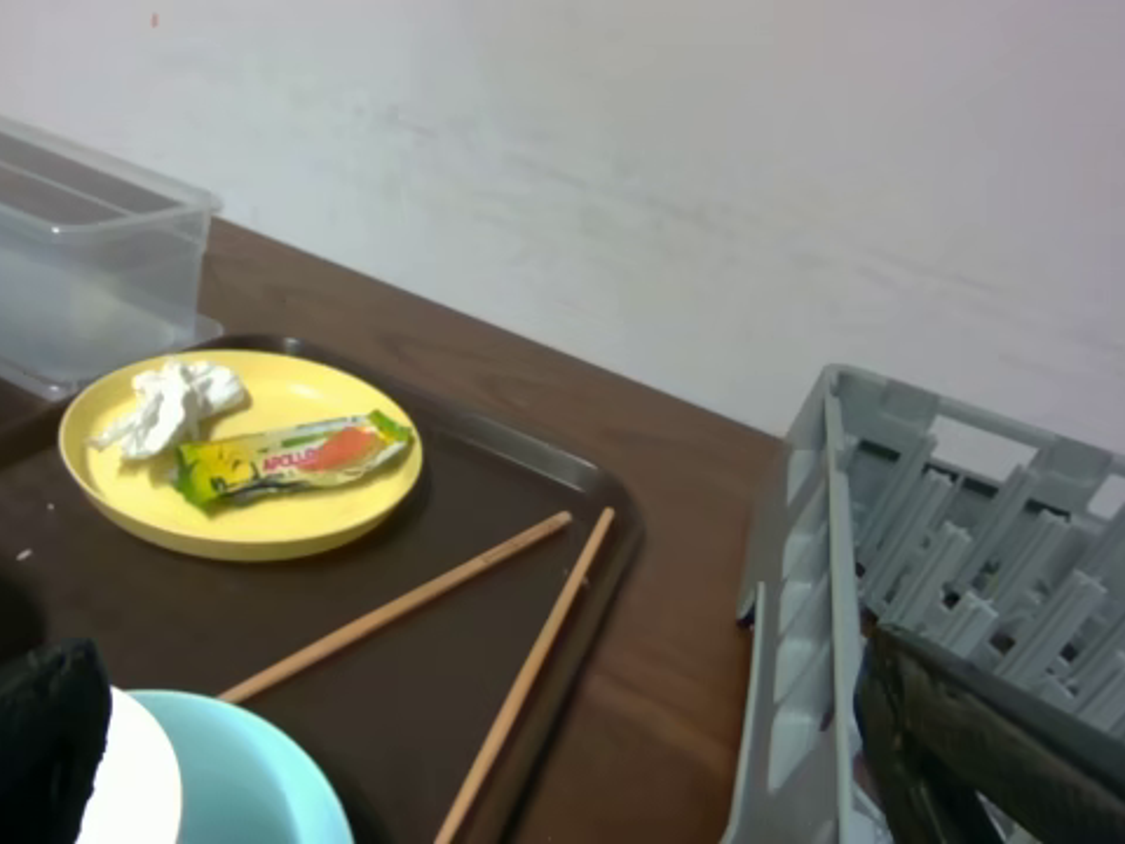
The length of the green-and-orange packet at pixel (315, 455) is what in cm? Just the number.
12.7
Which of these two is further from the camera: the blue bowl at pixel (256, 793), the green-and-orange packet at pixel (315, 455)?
green-and-orange packet
